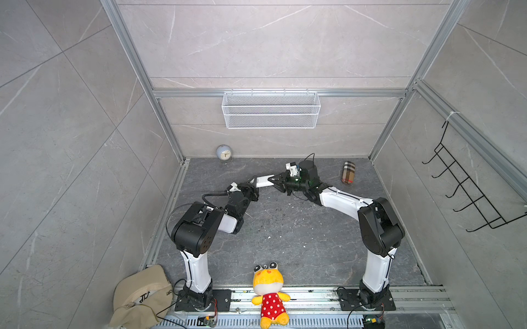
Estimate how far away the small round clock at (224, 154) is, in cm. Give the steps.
Edges: (220, 145), (229, 163)
True span ≈ 11.8 cm
Apparent span = √((229 - 220)² + (163 - 145)²) = 20 px
Focal length ≈ 200 px
Distance from the camera = focal length × true span / apparent span = 200 × 11.8 / 20 = 118.0 cm
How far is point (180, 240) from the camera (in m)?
0.515
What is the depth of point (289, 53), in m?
0.813
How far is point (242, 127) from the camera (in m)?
0.963
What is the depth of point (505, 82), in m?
0.575
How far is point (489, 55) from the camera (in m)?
0.620
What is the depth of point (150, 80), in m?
0.898
